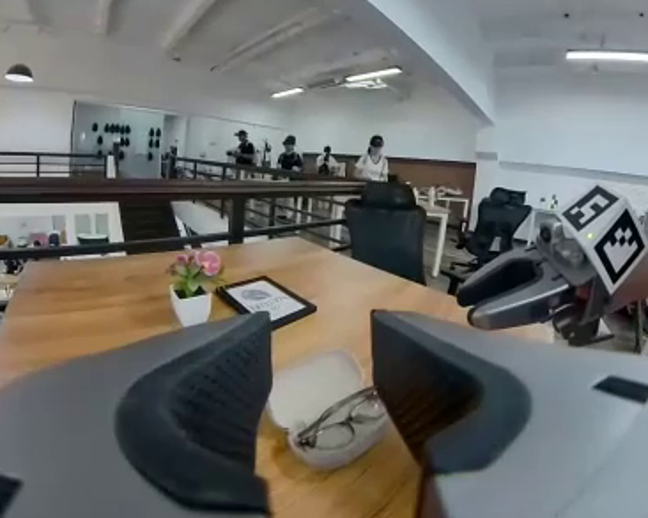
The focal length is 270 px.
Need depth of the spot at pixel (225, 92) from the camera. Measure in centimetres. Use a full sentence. The spot at pixel (225, 92) lies at roughly 510.7 centimetres from the camera.
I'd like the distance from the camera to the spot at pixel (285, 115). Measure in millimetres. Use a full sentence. From the viewpoint of this photo, the spot at pixel (285, 115) is 5535 millimetres away.
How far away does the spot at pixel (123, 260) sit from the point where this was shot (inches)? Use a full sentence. The range from the camera to the spot at pixel (123, 260) is 27.3 inches.
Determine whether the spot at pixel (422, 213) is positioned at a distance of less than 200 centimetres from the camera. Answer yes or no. Yes.
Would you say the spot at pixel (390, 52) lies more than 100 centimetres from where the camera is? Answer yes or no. Yes.
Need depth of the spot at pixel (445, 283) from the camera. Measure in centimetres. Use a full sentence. From where the picture was taken, the spot at pixel (445, 283) is about 269.0 centimetres away.
